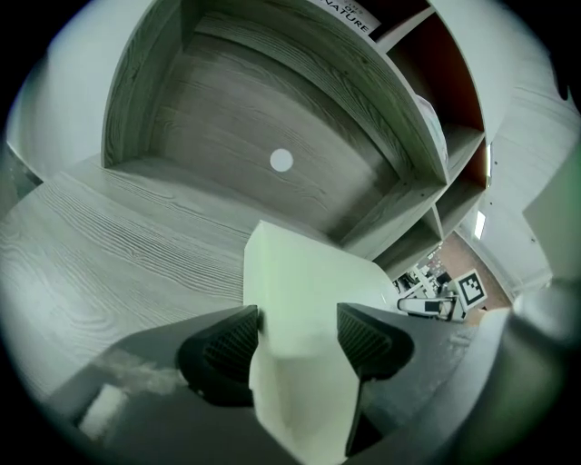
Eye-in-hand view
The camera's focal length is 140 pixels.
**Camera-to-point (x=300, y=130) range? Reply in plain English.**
Seen from the camera, point (x=300, y=130) lies at a depth of 24 cm.

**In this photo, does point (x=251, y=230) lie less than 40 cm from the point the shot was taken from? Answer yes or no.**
Yes.

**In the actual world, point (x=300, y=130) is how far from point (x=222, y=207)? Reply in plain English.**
The estimated distance from point (x=222, y=207) to point (x=300, y=130) is 22 cm.

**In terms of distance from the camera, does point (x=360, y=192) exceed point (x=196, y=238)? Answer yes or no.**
Yes.

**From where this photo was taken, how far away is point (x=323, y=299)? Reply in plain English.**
From where the picture was taken, point (x=323, y=299) is about 11 cm away.

